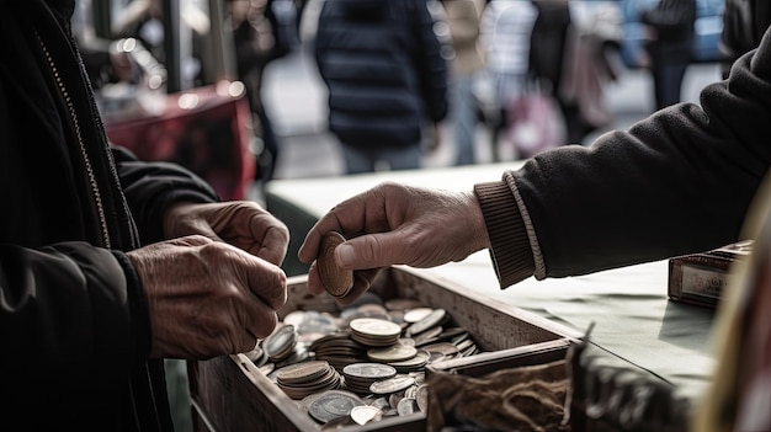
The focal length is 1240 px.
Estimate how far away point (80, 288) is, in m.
0.862
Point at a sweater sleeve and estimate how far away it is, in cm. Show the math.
Position in the image: (505, 233)
Edge pixels: (492, 182), (519, 281)
Size in the image = √((519 - 492)² + (281 - 182)²) = 103 px
Physical size ≈ 9.0 cm
Depth = focal length · physical size / size in the image = 1240 · 9.0 / 103 = 108.3 cm
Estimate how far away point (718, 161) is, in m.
1.065
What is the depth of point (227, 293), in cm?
94.4
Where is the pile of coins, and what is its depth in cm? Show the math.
Position in the image: (307, 378)
Edge pixels: (276, 382), (339, 376)
Size in the image = √((339 - 276)² + (382 - 376)²) = 63 px
Physical size ≈ 5.4 cm
Depth = focal length · physical size / size in the image = 1240 · 5.4 / 63 = 106.3 cm
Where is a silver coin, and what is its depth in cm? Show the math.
Position in the image: (334, 405)
Edge pixels: (308, 411), (360, 398)
Size in the image = √((360 - 308)² + (411 - 398)²) = 54 px
Physical size ≈ 4.4 cm
Depth = focal length · physical size / size in the image = 1240 · 4.4 / 54 = 101.0 cm
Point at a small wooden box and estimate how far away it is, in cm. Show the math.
Position in the image: (703, 275)
Edge pixels: (669, 296), (751, 245)
Size in the image = √((751 - 669)² + (296 - 245)²) = 97 px
Physical size ≈ 8.7 cm
Depth = focal length · physical size / size in the image = 1240 · 8.7 / 97 = 111.2 cm
